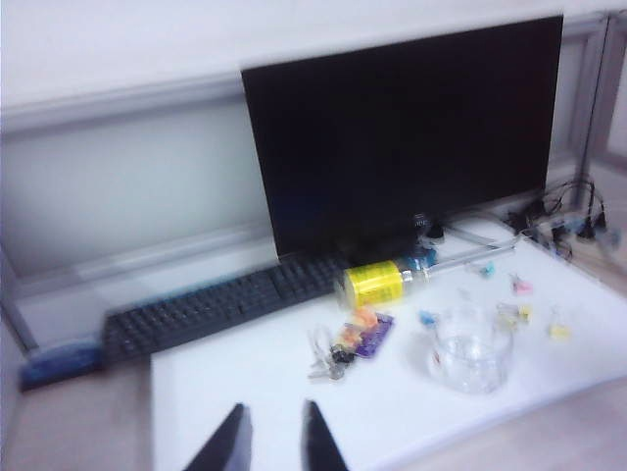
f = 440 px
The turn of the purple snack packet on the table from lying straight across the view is 60°.
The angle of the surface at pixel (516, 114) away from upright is 2°.
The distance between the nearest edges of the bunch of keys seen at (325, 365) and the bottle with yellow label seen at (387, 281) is 0.054m.
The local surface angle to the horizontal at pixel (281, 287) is 1°.
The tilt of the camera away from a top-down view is 60°.
